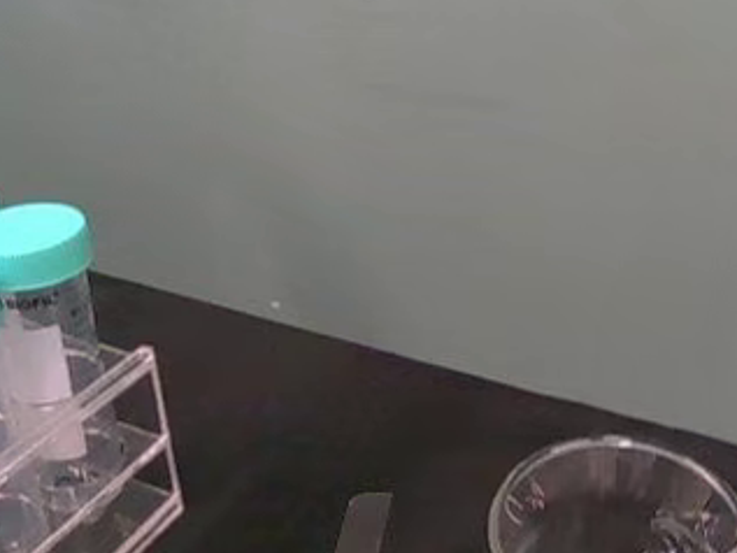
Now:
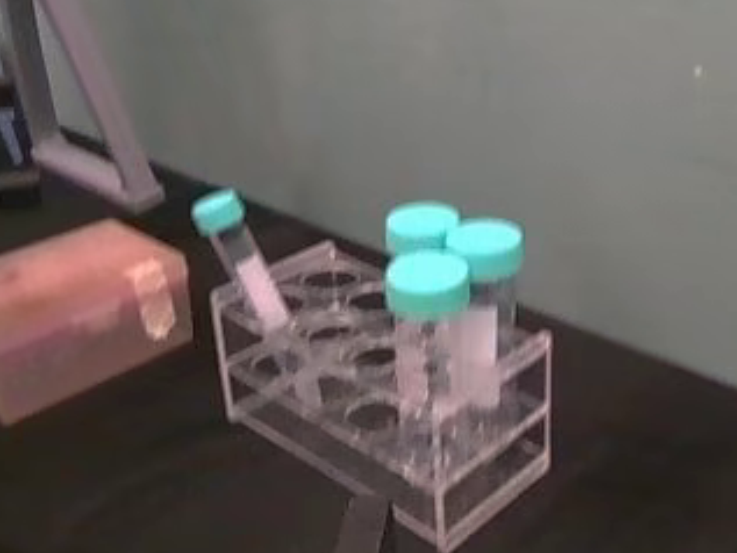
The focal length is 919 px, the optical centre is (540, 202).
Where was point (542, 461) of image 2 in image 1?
[172, 505]
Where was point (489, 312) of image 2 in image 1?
[49, 332]
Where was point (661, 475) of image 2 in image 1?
[333, 492]
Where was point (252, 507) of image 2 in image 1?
out of view
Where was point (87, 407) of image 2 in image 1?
out of view
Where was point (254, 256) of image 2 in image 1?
out of view
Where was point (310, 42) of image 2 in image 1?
out of view
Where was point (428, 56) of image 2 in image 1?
out of view
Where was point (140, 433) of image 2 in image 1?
out of view
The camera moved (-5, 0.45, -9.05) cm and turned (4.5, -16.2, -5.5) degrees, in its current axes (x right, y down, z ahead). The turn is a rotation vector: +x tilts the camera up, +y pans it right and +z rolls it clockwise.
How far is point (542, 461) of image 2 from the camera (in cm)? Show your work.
Same point in image 1: (172, 505)
Lens distortion: small
Corrected for the turn = (172, 505) rotated by (-4.5, 16.2, 5.5) degrees = (415, 539)
Parallax in x = 415 - 542 = -127 px
Pixels from centre = 415 - 540 = -125 px
Depth = (focal length * move right - pixels from centre * move ahead) / parallax = (919 * (-5) - (-125) * (-9.05)) / (-127) = (-4595 - 1131.25) / (-127) = -5726.25 / (-127) = 45.1 cm
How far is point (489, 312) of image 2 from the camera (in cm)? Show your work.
Same point in image 1: (49, 332)
Lens distortion: small
Corrected for the turn = (49, 332) rotated by (-4.5, 16.2, 5.5) degrees = (330, 358)
Parallax in x = 330 - 489 = -159 px
Pixels from centre = 330 - 540 = -210 px
Depth = (focal length * move right - pixels from centre * move ahead) / parallax = (919 * (-5) - (-210) * (-9.05)) / (-159) = (-4595 - 1900.5) / (-159) = -6495.5 / (-159) = 40.9 cm
